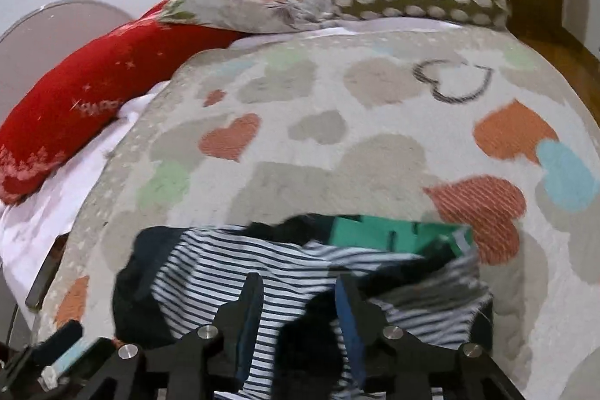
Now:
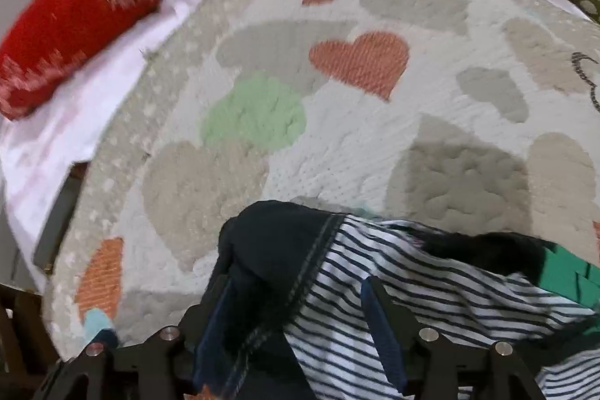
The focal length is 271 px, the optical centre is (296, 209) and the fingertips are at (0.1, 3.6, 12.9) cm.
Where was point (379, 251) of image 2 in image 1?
[206, 242]
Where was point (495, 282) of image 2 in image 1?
[290, 249]
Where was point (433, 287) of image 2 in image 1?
[236, 257]
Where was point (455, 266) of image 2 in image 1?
[248, 241]
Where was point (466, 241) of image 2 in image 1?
[267, 228]
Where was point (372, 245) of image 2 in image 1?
[202, 239]
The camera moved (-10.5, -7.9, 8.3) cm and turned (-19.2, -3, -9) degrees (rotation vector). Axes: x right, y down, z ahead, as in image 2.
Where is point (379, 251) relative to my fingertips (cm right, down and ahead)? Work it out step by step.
Same point in image 1: (206, 242)
Lens distortion: too large to triangulate
Depth ≈ 13.3 cm
Right of the camera ≈ 4.3 cm
Down from the camera ≈ 2.1 cm
From the fingertips = (right, down, depth) - fingertips = (4.3, 2.1, 13.3) - (0.1, 3.6, 12.9) = (4.2, -1.5, 0.4) cm
Between the fingers? maybe
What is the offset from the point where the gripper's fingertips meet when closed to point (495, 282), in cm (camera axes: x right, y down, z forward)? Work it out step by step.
Same point in image 1: (290, 249)
Lens distortion: too large to triangulate
Depth ≈ 11.6 cm
Right of the camera ≈ 11.0 cm
Down from the camera ≈ 4.0 cm
From the fingertips = (right, down, depth) - fingertips = (11.0, 4.0, 11.6) - (0.1, 3.6, 12.9) = (10.9, 0.4, -1.3) cm
Between the fingers? no
